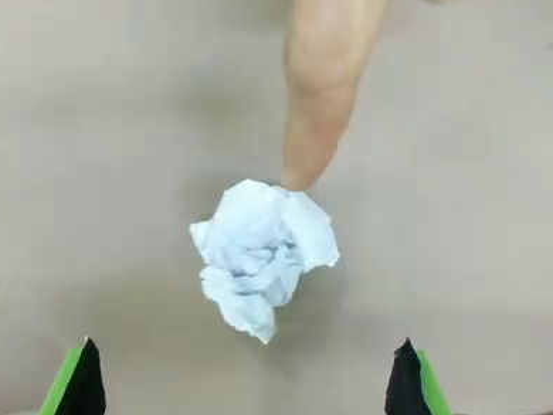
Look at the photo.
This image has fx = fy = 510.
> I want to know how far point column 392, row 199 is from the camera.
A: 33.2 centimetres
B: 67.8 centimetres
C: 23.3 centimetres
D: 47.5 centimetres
C
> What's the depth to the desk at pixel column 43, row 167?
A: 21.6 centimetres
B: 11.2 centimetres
A
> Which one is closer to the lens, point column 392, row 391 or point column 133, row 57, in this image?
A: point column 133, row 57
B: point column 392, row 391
B
